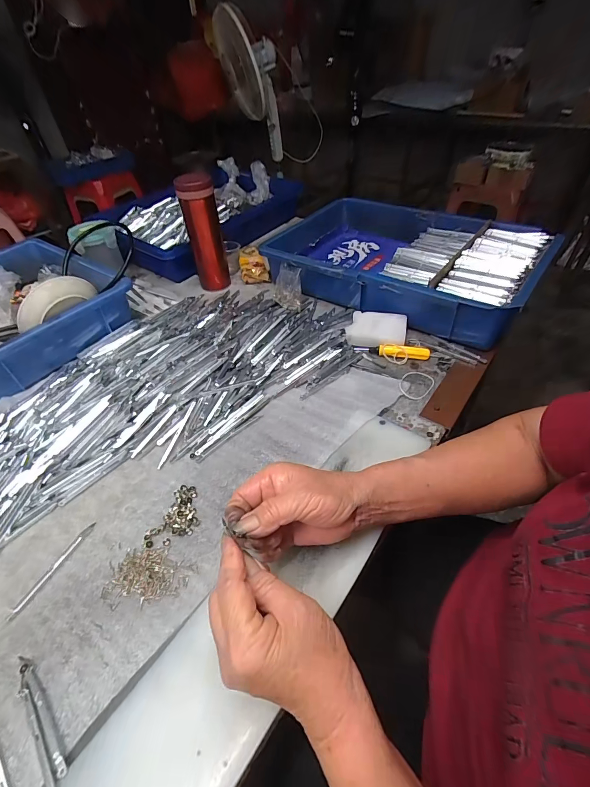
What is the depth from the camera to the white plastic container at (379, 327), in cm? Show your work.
Edge pixels: (345, 329), (406, 333)
Physical size across the view: about 9.2 cm
Size in the image = sqrt((406 - 345)^2 + (333 - 329)^2) = 61 px
Focal length: about 360 px
Depth = focal length * physical size / size in the image = 360 * 9.2 / 61 = 54.3 cm
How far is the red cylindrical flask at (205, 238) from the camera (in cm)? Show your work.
Edge pixels: (189, 173), (220, 291)
Physical size across the view: about 21.7 cm
Size in the image = sqrt((220 - 189)^2 + (291 - 173)^2) = 122 px
Depth = focal length * physical size / size in the image = 360 * 21.7 / 122 = 64.0 cm
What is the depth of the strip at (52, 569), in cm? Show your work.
Edge pixels: (94, 523), (6, 622)
Physical size across the view: about 12.5 cm
Size in the image = sqrt((94 - 6)^2 + (622 - 523)^2) = 132 px
Depth = focal length * physical size / size in the image = 360 * 12.5 / 132 = 34.1 cm
